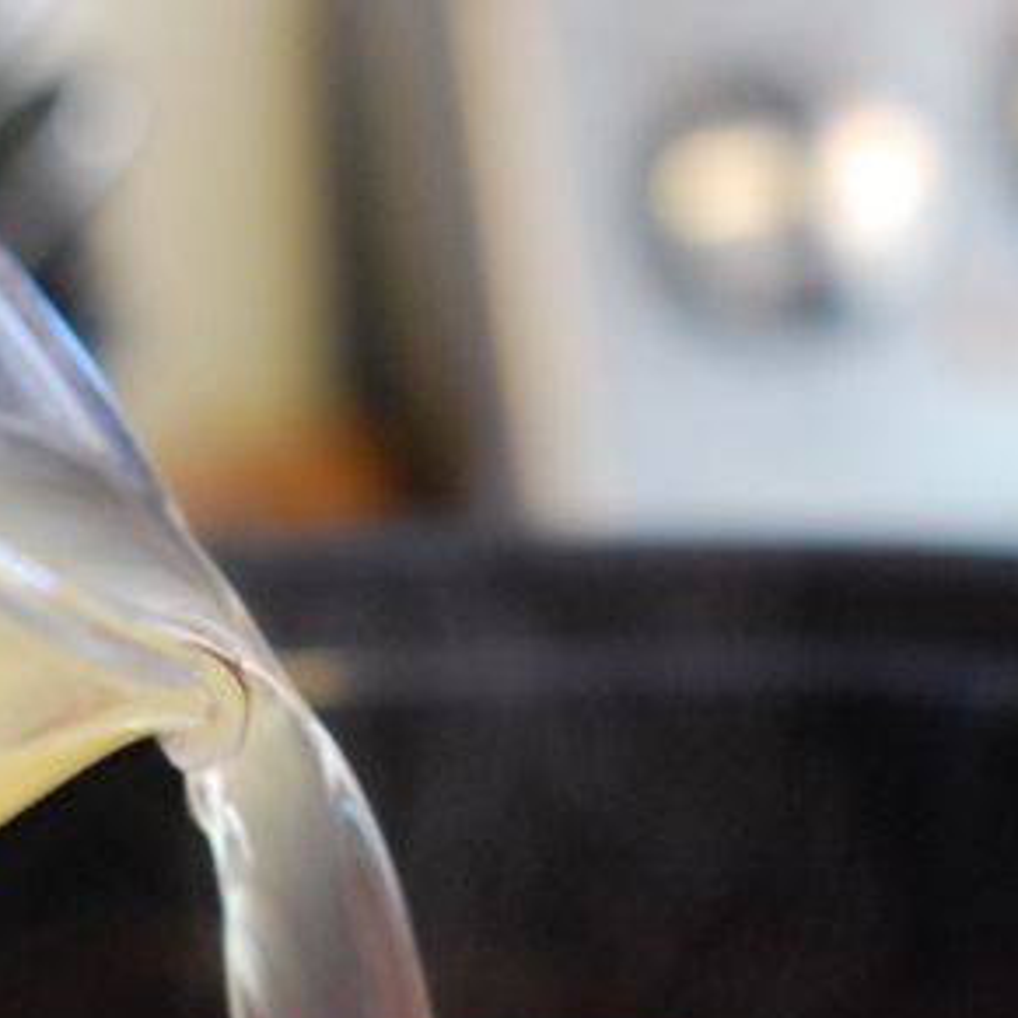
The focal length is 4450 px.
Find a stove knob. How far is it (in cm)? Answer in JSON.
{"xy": [788, 204], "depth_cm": 85.8}
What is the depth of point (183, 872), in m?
0.59
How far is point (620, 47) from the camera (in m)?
0.86
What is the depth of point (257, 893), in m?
0.48
